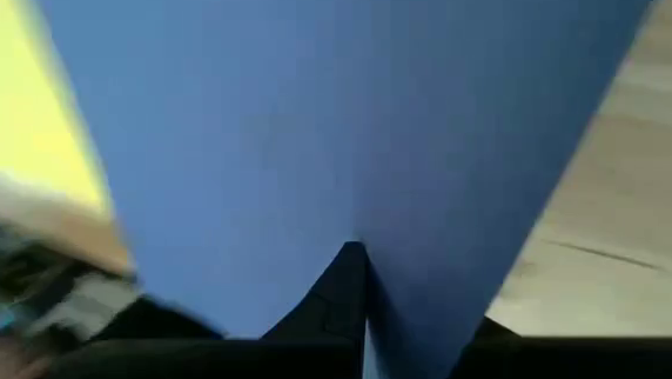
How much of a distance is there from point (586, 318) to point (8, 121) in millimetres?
340

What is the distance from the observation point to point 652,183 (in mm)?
121

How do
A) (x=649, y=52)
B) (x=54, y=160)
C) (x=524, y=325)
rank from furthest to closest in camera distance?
(x=54, y=160)
(x=524, y=325)
(x=649, y=52)

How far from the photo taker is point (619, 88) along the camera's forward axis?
0.110 meters

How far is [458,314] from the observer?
6.5 centimetres

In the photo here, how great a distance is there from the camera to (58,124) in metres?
0.223

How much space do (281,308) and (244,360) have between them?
0.351 ft

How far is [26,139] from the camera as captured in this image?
0.806 feet

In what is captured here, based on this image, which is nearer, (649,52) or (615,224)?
(649,52)

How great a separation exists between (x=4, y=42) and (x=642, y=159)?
28.9cm

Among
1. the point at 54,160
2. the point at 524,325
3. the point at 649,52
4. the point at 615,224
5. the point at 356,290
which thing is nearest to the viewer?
the point at 356,290

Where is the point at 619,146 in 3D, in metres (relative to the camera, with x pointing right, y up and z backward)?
(0.088, 0.013, -0.119)

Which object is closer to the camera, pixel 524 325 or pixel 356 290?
pixel 356 290

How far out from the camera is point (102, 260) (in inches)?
12.05

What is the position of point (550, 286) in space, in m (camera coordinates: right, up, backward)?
(0.090, -0.041, -0.160)

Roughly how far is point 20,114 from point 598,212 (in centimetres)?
30.7

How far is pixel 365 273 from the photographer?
0.278 ft

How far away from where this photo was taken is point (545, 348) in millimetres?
35

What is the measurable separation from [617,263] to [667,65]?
74 mm

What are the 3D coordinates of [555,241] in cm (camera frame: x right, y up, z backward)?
(8.4, -2.0, -14.6)

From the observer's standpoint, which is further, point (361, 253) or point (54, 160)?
point (54, 160)

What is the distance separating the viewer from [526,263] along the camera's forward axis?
157 mm

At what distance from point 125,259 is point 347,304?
27.9 cm
